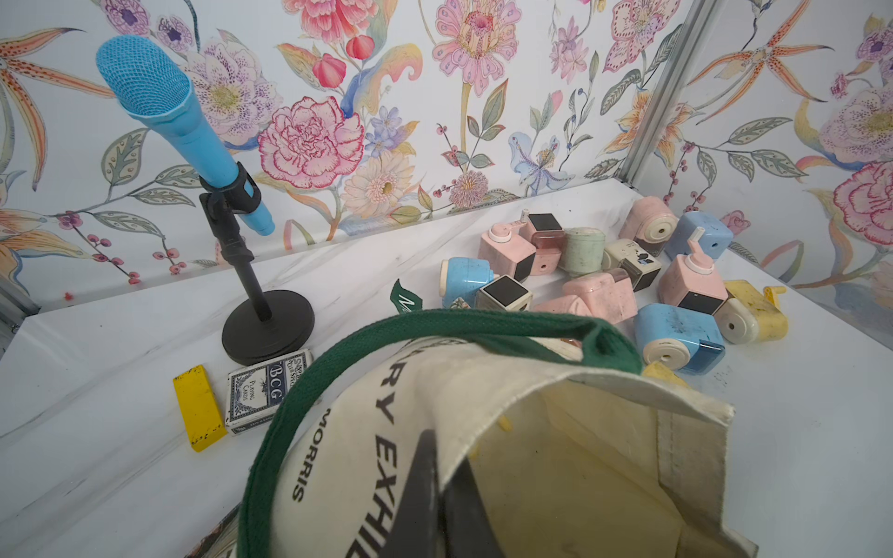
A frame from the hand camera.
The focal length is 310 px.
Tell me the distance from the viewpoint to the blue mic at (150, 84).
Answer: 21.5 centimeters.
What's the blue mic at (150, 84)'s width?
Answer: 4.2 centimeters.
